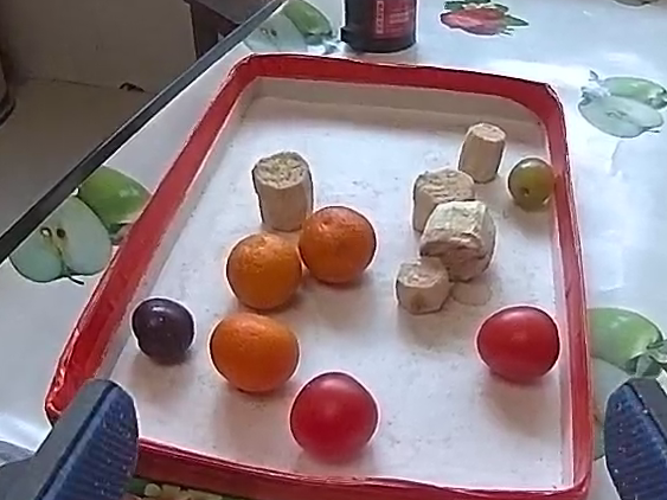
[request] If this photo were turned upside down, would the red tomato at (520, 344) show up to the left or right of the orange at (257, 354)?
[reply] left
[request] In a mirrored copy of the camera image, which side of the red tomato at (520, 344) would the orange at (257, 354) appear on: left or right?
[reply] right
